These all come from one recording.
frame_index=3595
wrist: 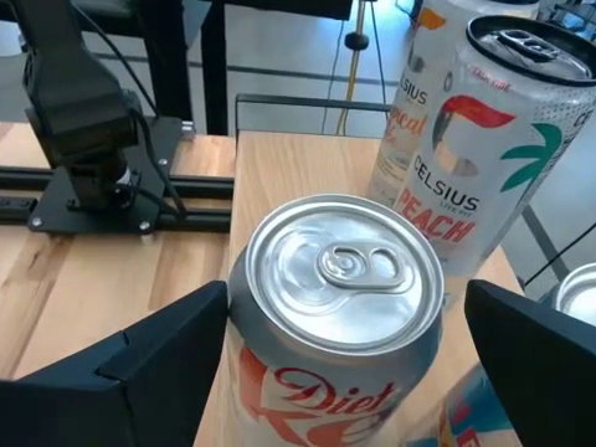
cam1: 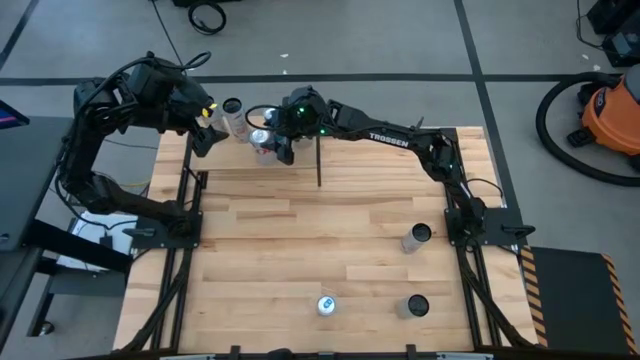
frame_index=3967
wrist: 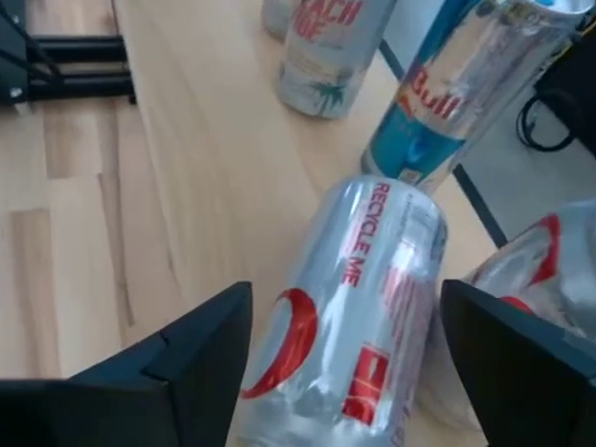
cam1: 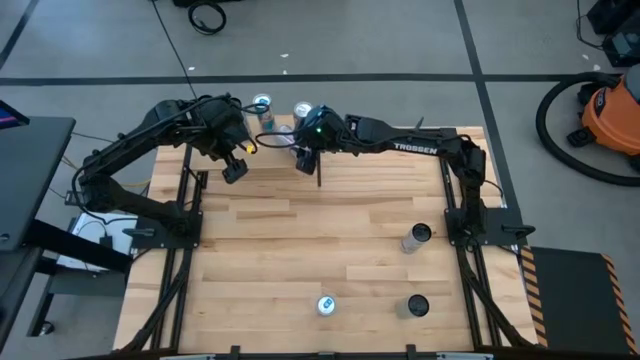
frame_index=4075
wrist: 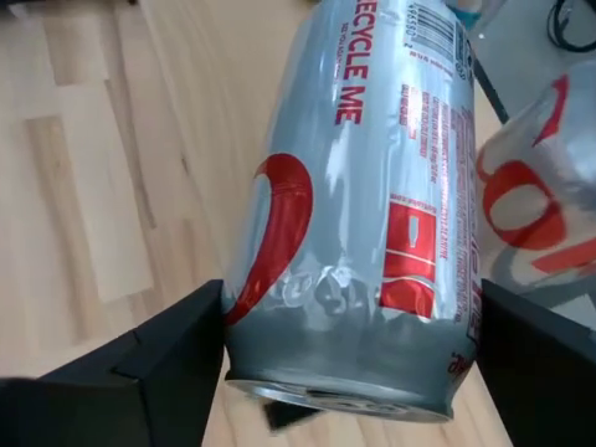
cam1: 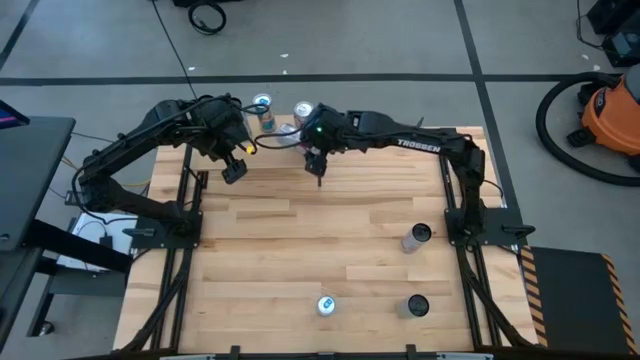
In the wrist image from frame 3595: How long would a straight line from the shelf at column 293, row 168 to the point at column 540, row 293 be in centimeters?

148.6

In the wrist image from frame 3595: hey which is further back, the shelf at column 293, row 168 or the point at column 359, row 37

point at column 359, row 37

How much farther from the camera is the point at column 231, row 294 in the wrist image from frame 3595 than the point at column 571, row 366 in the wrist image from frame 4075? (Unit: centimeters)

4.6

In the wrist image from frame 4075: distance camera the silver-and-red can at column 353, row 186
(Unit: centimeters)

9.0

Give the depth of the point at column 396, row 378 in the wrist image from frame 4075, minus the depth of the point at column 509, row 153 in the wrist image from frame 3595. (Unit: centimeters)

-7.0

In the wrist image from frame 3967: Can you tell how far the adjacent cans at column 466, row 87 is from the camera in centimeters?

18.1

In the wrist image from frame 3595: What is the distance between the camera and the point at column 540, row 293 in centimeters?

146.2

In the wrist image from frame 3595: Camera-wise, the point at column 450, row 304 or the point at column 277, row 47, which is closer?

point at column 450, row 304

